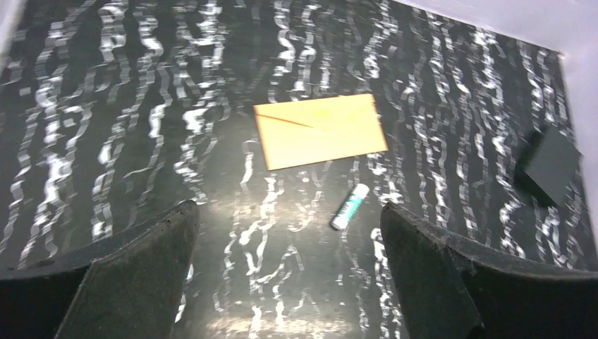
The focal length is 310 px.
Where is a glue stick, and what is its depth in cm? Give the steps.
Location: (357, 194)
Opposite edges: (336, 228), (364, 184)
Size in pixels = sqrt((364 - 336)^2 + (228 - 184)^2) = 52 px
Physical size: about 8.8 cm
Distance = focal length * physical size / size in pixels = 310 * 8.8 / 52 = 52.5 cm
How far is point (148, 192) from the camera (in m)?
0.42
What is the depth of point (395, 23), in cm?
63.1
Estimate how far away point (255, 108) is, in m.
0.50
